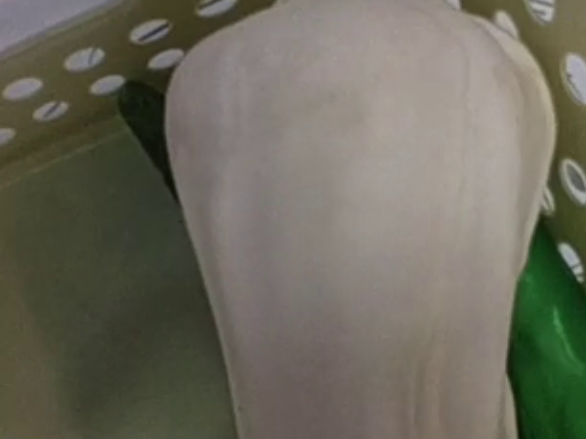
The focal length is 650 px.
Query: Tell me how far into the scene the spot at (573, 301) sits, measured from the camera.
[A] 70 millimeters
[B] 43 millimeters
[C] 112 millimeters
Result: [C] 112 millimeters
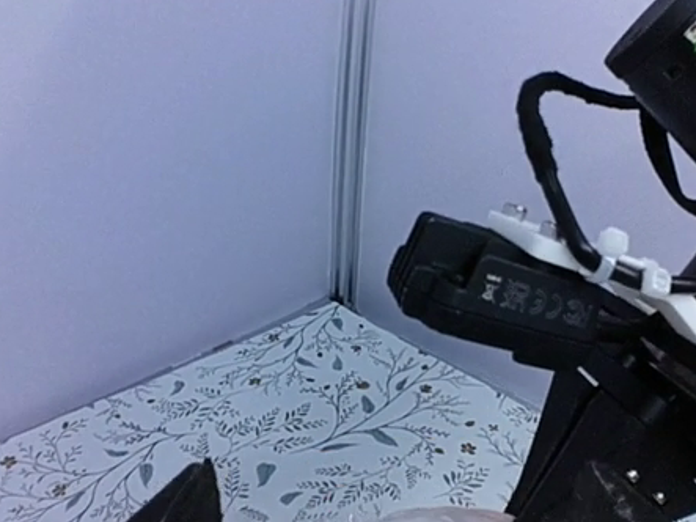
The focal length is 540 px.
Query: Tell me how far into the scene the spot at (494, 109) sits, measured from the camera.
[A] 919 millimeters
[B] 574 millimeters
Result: [B] 574 millimeters
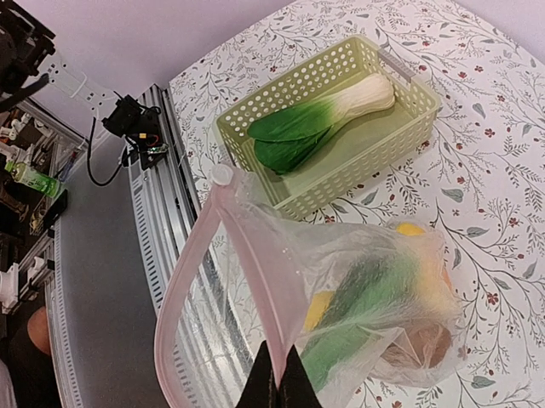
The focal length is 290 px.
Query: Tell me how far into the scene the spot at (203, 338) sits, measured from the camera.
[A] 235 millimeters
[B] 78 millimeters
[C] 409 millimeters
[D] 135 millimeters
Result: [C] 409 millimeters
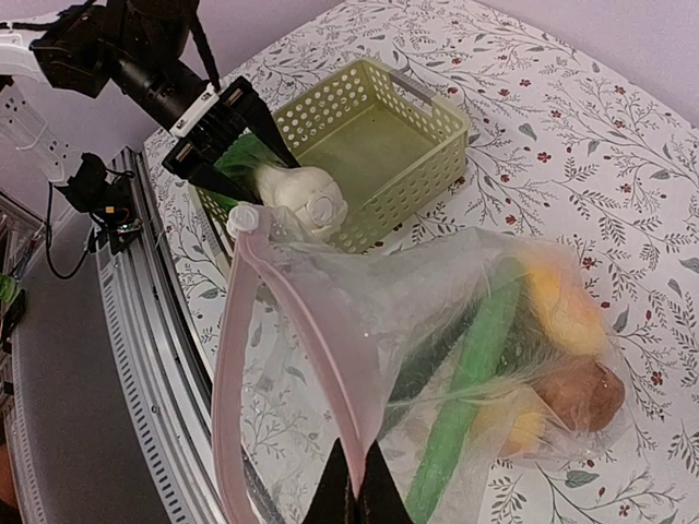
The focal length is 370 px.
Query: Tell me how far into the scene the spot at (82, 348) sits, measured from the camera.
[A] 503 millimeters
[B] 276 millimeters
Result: [A] 503 millimeters
